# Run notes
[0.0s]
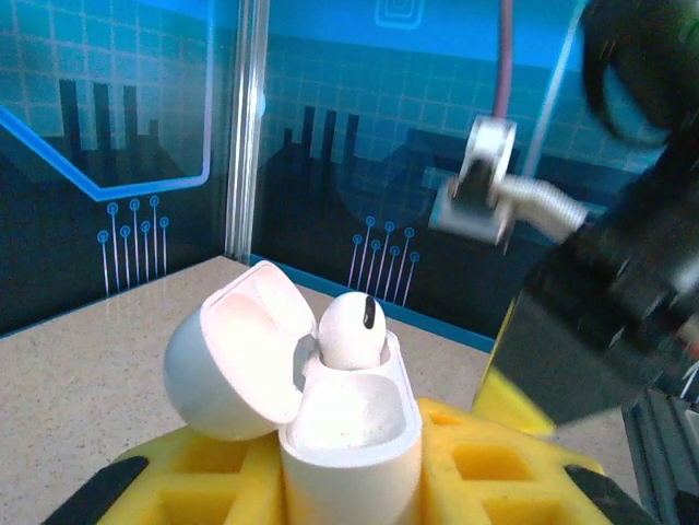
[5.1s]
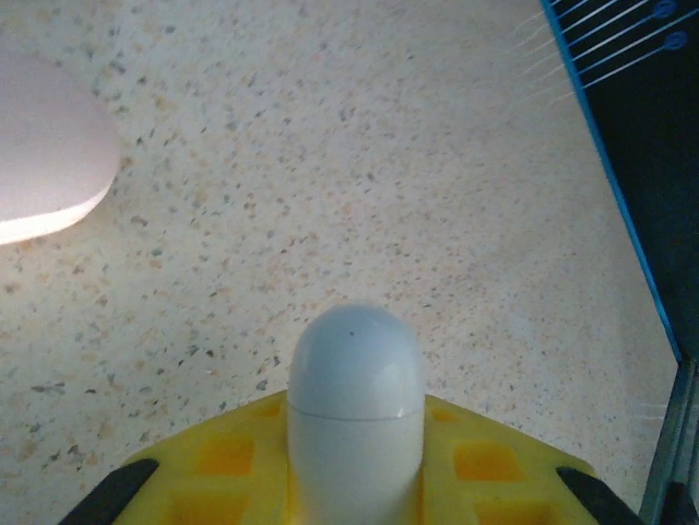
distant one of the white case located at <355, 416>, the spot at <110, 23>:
The spot at <110, 23>.
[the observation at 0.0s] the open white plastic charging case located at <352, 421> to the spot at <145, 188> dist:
687 mm.
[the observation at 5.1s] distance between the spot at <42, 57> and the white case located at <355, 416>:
137 mm.
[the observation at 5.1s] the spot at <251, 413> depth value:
72 mm.
